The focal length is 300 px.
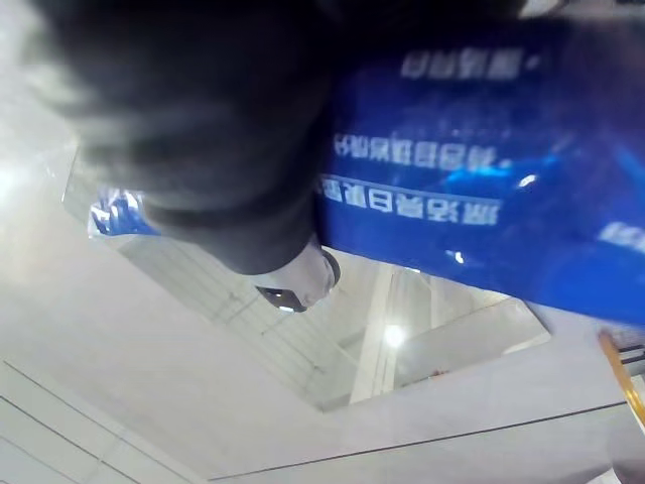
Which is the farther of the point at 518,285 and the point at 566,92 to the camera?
the point at 518,285

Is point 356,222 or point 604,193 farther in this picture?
point 356,222

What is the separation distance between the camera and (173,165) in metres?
0.06

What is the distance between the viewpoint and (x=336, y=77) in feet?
0.21

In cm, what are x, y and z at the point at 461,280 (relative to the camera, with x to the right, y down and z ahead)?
(4.0, 0.8, 8.1)

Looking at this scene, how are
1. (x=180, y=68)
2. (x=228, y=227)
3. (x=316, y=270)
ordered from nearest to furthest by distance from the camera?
(x=180, y=68), (x=228, y=227), (x=316, y=270)

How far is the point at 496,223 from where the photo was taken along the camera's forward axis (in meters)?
0.07

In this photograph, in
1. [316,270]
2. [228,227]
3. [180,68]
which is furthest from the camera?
[316,270]

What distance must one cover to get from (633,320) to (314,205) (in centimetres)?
7.7

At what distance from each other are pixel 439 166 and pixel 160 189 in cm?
5.9

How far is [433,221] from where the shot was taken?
0.243 feet

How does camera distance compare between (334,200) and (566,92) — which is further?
(334,200)

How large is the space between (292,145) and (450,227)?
0.04 metres

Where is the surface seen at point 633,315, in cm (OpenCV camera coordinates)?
(6.7, 1.3, 6.2)

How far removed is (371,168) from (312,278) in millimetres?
45

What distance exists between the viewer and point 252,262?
8.5cm

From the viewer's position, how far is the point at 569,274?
0.07m

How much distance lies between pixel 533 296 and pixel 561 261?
1.3 cm

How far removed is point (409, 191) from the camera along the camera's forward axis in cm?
7.3

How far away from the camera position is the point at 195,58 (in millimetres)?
46

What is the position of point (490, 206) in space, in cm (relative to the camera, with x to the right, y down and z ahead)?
(3.7, -1.0, 6.4)

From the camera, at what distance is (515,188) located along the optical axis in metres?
0.06

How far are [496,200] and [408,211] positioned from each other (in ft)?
0.06
